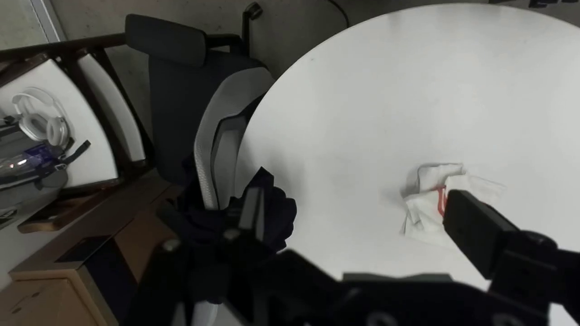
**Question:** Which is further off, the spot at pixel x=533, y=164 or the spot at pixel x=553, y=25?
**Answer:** The spot at pixel x=533, y=164.

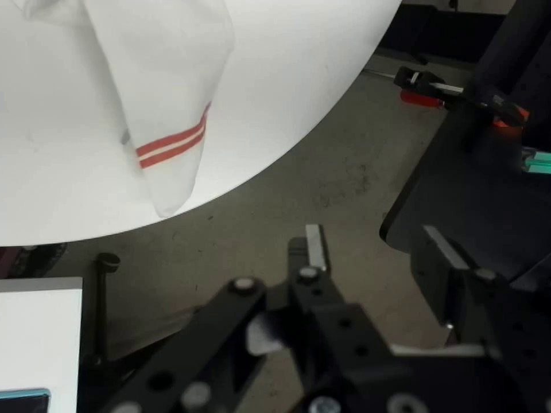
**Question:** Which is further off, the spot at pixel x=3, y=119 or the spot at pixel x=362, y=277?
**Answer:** The spot at pixel x=362, y=277.

